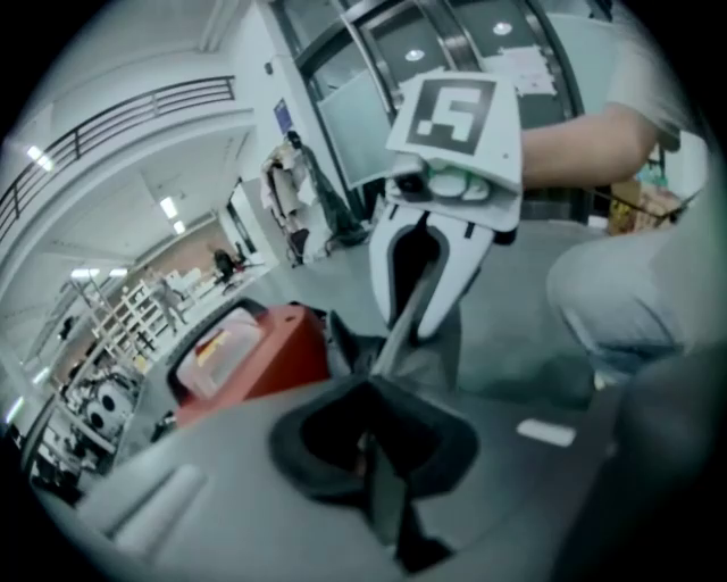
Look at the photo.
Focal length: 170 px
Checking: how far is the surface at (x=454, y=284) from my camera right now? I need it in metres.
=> The depth is 0.113 metres.
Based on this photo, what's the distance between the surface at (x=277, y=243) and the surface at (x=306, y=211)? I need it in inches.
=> Estimated: 38.6 inches.
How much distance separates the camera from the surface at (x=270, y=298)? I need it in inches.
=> Looks like 54.8 inches.
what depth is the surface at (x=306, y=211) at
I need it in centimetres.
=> Roughly 206.5 centimetres.
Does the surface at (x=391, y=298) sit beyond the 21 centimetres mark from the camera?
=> no
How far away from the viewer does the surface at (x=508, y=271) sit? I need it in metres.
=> It's 0.694 metres away.
